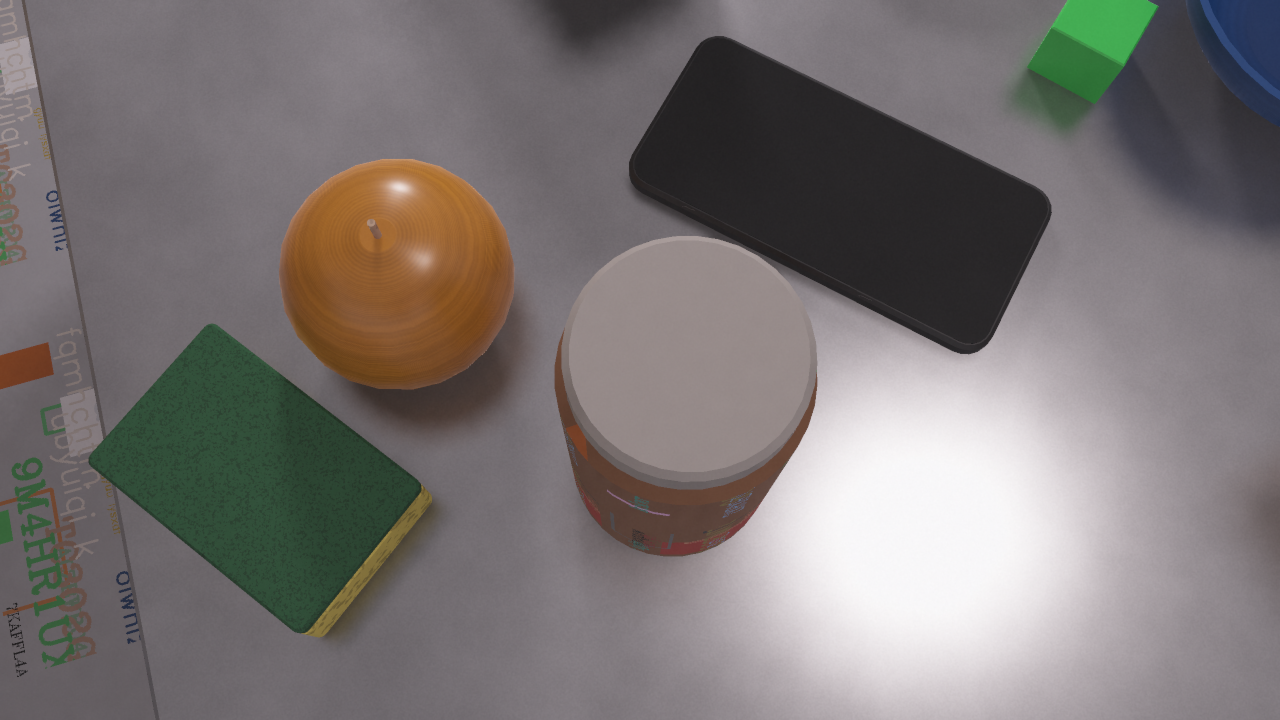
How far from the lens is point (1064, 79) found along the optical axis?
1.526 ft

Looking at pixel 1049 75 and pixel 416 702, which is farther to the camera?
pixel 1049 75

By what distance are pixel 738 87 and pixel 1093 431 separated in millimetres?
182

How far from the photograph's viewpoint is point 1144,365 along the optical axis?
1.442ft

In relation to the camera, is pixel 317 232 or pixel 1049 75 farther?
pixel 1049 75

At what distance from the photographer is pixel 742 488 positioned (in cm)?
30.7

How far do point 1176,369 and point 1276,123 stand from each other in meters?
0.095

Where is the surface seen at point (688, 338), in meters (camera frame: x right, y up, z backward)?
(0.012, 0.005, -0.298)

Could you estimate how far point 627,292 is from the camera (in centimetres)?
30.2

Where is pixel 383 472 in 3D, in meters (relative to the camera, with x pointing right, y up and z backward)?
(-0.084, -0.037, -0.396)

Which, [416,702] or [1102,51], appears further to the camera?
[1102,51]

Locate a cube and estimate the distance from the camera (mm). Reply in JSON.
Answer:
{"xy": [1091, 43], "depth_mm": 442}

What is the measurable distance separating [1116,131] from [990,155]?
5.1 centimetres

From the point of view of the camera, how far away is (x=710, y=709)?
405mm

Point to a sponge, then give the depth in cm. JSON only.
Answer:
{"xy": [261, 481], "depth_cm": 39.5}

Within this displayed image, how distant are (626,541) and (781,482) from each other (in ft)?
0.202

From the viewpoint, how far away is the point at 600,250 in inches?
17.71

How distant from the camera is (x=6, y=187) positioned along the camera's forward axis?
121.0cm

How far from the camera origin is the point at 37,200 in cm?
120.6
